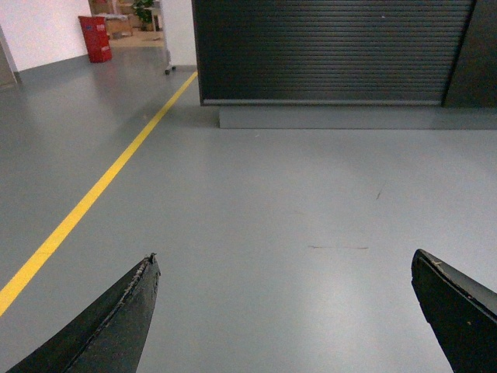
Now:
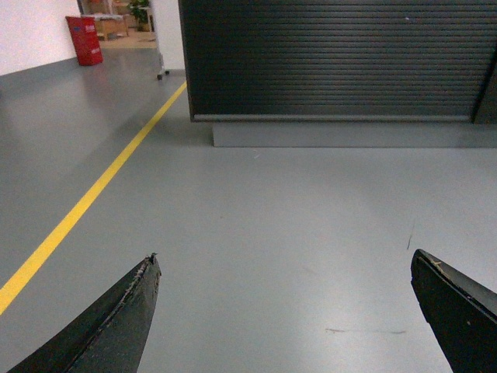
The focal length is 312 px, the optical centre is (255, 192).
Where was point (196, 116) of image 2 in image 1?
[205, 101]
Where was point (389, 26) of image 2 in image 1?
[370, 23]
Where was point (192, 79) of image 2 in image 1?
[202, 69]
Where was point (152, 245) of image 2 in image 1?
[175, 198]
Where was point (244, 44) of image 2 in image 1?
[247, 38]
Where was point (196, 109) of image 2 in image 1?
[205, 95]
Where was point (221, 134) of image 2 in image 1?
[227, 118]
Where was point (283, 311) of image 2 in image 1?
[280, 239]
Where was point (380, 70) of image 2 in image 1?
[363, 61]
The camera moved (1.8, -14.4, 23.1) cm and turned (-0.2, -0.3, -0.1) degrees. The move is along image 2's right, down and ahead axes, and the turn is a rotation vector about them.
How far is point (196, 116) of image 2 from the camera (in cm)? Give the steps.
In image 1: (205, 101)
Lens distortion: small
Corrected for the turn = (205, 101) rotated by (0.2, 0.3, 0.1) degrees = (207, 100)
Disparity in y = 100 - 116 = -16 px
Pixels from centre = 100 - 192 = -92 px
Depth = (focal length * move down - pixels from centre * move ahead) / disparity = (312 * (-14.4) - (-92) * 23.1) / (-16) = (-4492.8 - (-2125.2)) / (-16) = -2367.6 / (-16) = 148.0 cm
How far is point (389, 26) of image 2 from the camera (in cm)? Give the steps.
In image 1: (370, 23)
Lens distortion: small
Corrected for the turn = (370, 23) rotated by (0.2, 0.3, 0.1) degrees = (372, 21)
Disparity in x = 372 - 389 = -17 px
Pixels from centre = 372 - 255 = 117 px
Depth = (focal length * move right - pixels from centre * move ahead) / disparity = (312 * 1.8 - 117 * 23.1) / (-17) = (561.6 - 2702.7) / (-17) = -2141.1 / (-17) = 125.9 cm
